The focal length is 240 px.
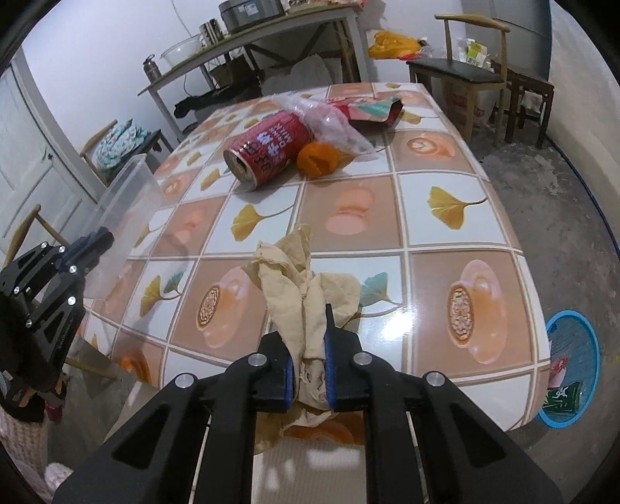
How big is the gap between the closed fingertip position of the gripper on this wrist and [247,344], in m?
0.07

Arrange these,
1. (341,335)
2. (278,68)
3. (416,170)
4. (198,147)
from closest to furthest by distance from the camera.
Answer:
(341,335)
(416,170)
(198,147)
(278,68)

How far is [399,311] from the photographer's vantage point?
148 mm

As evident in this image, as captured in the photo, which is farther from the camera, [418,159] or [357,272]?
[418,159]

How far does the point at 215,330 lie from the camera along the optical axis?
180 mm

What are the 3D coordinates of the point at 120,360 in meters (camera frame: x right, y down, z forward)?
(-0.208, 0.115, 0.186)

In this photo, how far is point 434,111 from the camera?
0.29m

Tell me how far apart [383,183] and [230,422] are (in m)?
0.23

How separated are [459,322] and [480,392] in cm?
5.1

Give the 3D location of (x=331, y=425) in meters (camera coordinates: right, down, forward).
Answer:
(0.015, 0.106, 0.122)

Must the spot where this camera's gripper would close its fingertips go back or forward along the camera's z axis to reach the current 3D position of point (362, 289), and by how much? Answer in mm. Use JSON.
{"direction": "forward", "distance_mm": 36}

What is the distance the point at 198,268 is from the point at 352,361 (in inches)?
7.83

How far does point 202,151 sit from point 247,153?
269mm

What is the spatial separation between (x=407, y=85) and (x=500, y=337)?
20.02 inches

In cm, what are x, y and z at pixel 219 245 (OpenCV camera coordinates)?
(-9.1, -1.2, 23.6)

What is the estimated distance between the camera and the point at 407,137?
0.852ft

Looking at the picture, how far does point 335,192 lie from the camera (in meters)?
0.23

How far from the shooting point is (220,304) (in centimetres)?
19.4

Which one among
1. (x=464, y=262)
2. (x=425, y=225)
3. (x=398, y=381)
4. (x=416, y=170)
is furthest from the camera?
(x=416, y=170)

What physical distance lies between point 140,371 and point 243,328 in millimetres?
131

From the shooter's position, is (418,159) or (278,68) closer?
(418,159)

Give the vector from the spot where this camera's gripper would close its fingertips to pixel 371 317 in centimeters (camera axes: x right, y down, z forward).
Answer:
(4.1, 0.4, 2.3)

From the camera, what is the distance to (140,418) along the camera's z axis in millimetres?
43

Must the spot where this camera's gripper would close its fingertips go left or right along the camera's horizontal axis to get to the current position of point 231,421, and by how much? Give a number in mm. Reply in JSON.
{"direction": "left", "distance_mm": 21}

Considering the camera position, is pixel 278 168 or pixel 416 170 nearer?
pixel 416 170

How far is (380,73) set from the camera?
4.003ft

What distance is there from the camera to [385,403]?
55mm
